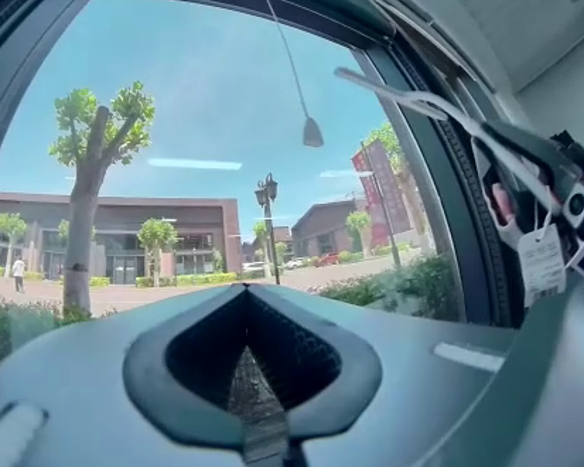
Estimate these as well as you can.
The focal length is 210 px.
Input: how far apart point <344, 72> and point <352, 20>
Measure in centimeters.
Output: 33.8 centimetres
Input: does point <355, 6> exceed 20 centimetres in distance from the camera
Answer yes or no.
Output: yes
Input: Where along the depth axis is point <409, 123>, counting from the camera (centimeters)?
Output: 44.3 centimetres
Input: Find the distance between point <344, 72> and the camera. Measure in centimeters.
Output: 20.9 centimetres
